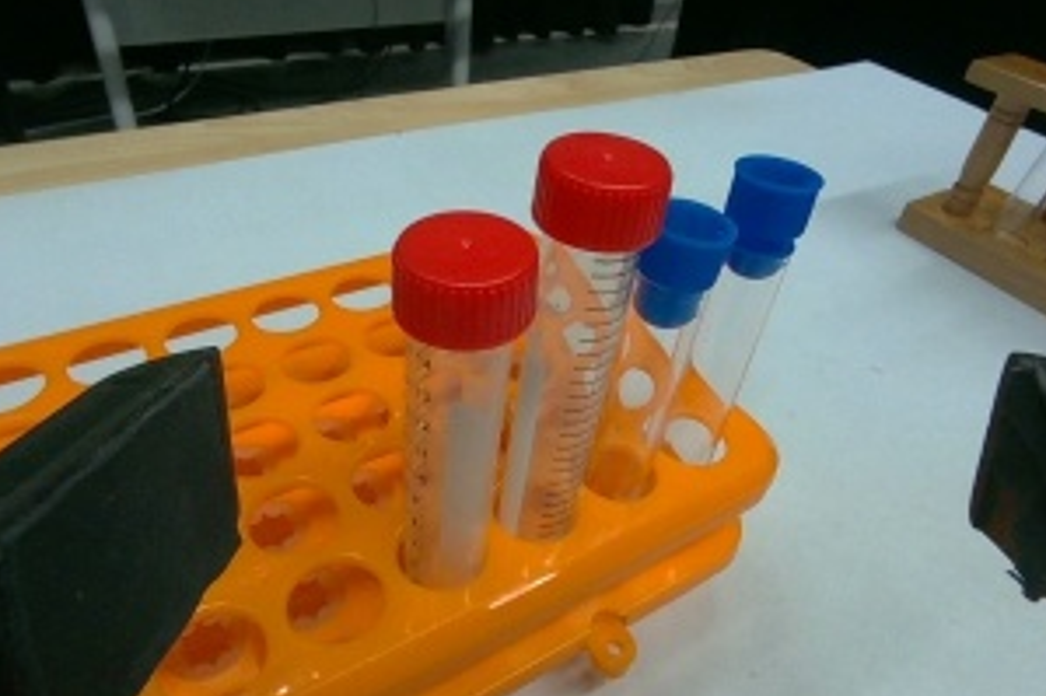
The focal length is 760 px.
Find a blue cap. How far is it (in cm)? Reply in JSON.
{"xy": [683, 257], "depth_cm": 12.9}
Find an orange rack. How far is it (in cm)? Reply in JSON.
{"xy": [334, 659], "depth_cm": 13.4}
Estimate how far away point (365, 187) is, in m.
0.363
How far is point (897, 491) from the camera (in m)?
0.245
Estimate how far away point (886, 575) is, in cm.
21.8
